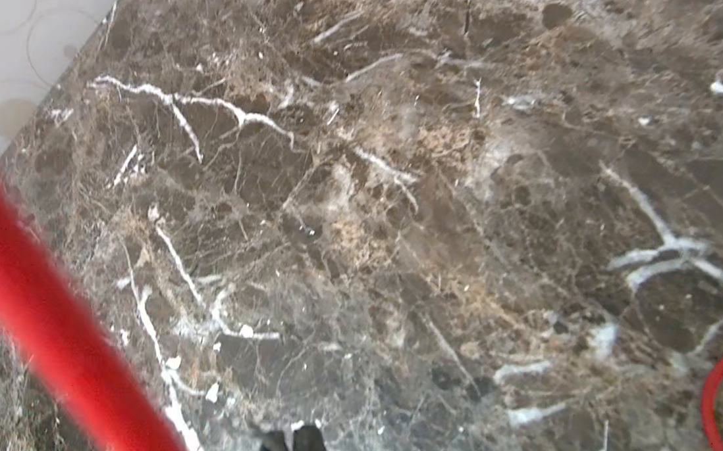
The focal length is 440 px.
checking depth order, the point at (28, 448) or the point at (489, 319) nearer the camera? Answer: The point at (489, 319)
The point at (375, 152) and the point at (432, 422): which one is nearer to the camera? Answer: The point at (432, 422)
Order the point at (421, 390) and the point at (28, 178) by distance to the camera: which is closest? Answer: The point at (421, 390)
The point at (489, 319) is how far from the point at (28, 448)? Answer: 33.5 centimeters
